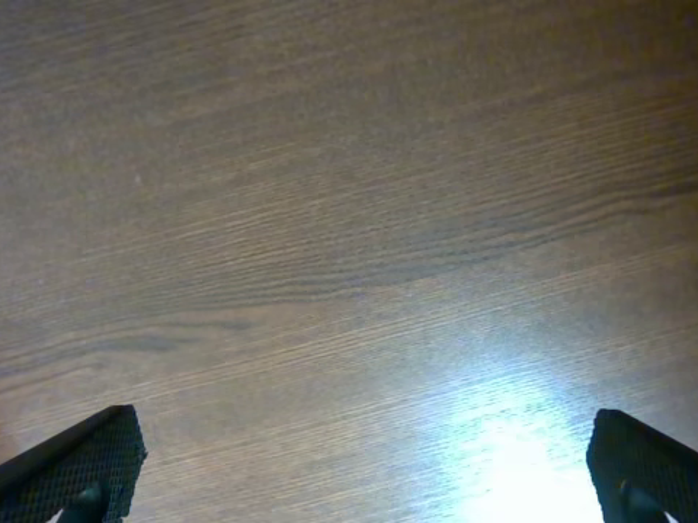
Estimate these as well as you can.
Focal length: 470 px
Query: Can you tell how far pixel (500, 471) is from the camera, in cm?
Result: 32.1 cm.
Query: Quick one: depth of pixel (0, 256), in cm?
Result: 29.8 cm.
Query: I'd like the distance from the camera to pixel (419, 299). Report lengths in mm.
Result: 306 mm.
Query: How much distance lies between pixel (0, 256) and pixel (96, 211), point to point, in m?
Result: 0.067 m.
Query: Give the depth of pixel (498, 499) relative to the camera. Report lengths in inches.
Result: 12.7 in.
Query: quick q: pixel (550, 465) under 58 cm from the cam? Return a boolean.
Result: True
